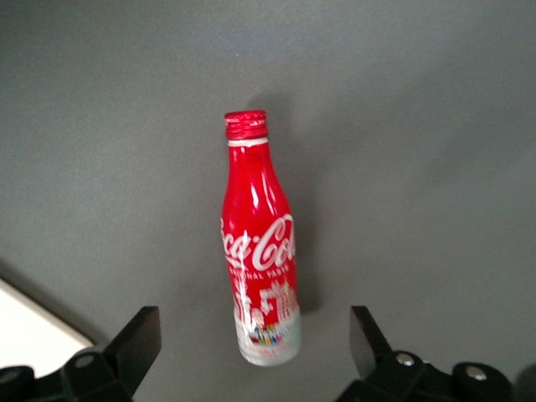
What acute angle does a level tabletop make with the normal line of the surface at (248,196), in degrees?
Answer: 69
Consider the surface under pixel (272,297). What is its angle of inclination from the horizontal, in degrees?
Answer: 18
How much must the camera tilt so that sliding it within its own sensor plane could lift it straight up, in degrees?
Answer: 74
